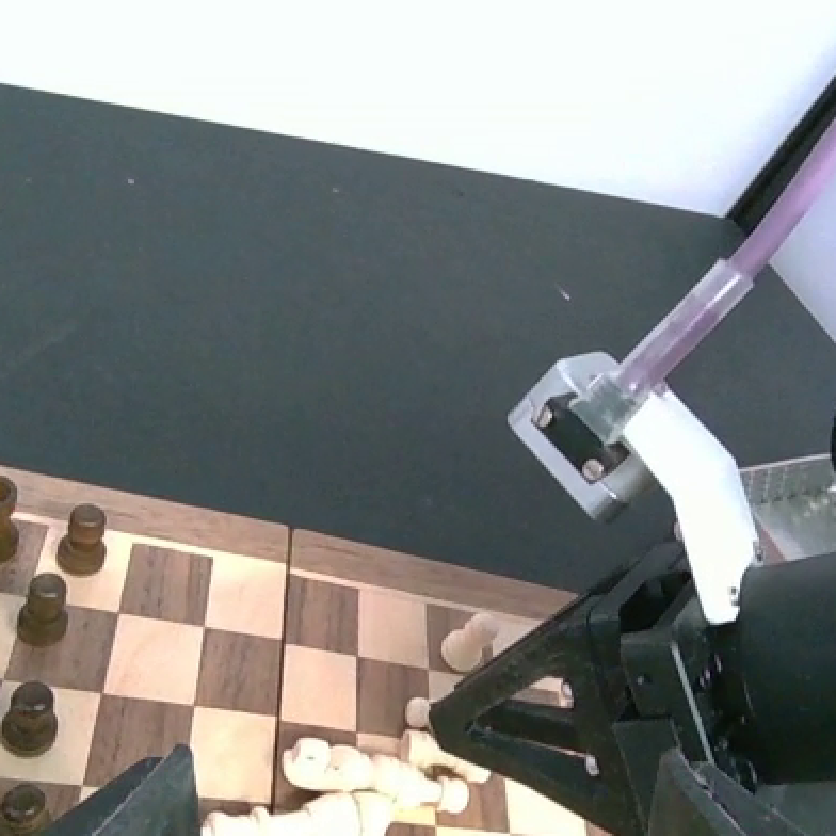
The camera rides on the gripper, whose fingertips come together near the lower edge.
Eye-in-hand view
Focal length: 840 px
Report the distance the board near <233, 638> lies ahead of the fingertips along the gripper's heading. ~0.179m.
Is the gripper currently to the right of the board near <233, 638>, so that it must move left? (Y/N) Y.
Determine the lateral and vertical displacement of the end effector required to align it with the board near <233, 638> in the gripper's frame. Left by 0.071m and down by 0.098m.
